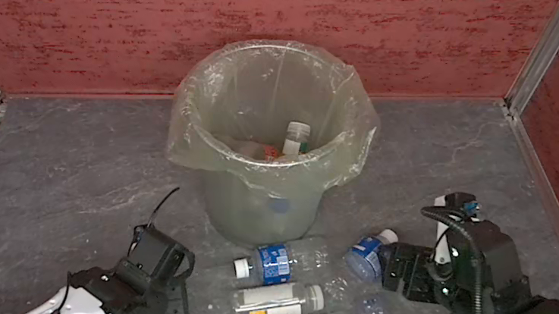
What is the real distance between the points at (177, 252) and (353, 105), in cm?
35.1
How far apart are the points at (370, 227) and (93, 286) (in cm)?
58.1
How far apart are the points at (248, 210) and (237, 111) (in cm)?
19.0
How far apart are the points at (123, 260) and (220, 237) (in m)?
0.345
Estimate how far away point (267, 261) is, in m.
0.916
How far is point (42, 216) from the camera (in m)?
1.047
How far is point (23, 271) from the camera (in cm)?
97.9
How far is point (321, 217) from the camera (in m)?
1.042
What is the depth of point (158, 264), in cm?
69.2
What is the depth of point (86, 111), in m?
1.223
